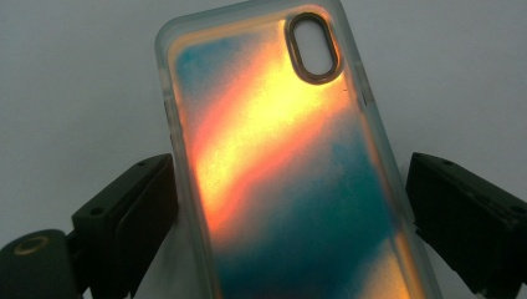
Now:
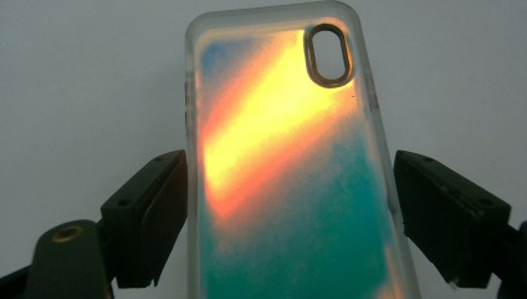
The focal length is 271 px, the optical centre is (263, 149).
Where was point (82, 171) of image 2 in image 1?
[28, 146]
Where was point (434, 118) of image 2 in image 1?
[509, 61]
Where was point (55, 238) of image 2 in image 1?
on the gripper
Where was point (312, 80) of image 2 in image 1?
moved
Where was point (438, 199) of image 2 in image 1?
on the gripper
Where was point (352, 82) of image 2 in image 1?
moved
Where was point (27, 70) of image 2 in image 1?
out of view
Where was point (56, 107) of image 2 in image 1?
out of view
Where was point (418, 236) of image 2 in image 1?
on the gripper
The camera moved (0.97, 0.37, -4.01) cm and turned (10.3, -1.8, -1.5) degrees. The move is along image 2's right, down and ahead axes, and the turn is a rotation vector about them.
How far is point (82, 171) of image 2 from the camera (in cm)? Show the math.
Same point in image 1: (28, 146)
Lens distortion: small
Without the rotation = (28, 146) rotated by (-10.3, 1.8, 1.5) degrees = (39, 189)
Disparity in x = 39 - 82 = -43 px
Pixels from centre = 39 - 263 = -224 px
Depth = (focal length * move right - pixels from centre * move ahead) / disparity = (271 * 0.97 - (-224) * (-4.01)) / (-43) = (262.87 - 898.24) / (-43) = -635.37 / (-43) = 14.8 cm
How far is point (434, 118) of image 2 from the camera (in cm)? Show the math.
Same point in image 1: (509, 61)
Lens distortion: small
Without the rotation = (509, 61) rotated by (-10.3, 1.8, 1.5) degrees = (516, 117)
Disparity in x = 516 - 434 = 82 px
Pixels from centre = 516 - 263 = 253 px
Depth = (focal length * move right - pixels from centre * move ahead) / disparity = (271 * 0.97 - 253 * (-4.01)) / 82 = (262.87 - (-1014.53)) / 82 = 1277.4 / 82 = 15.6 cm
